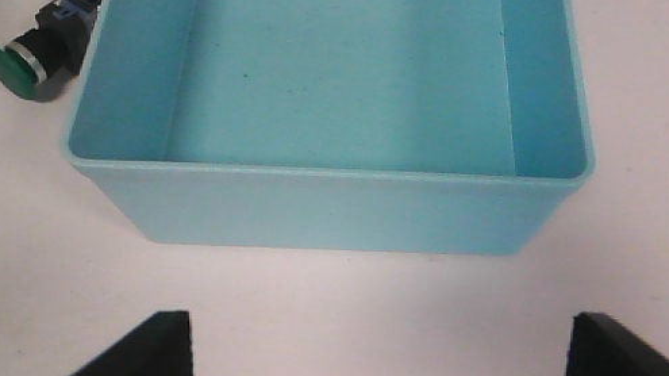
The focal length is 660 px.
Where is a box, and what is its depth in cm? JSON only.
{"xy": [327, 69], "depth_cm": 44.3}
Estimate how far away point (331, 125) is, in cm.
42.3
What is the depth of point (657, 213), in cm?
41.1
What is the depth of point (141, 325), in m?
0.106
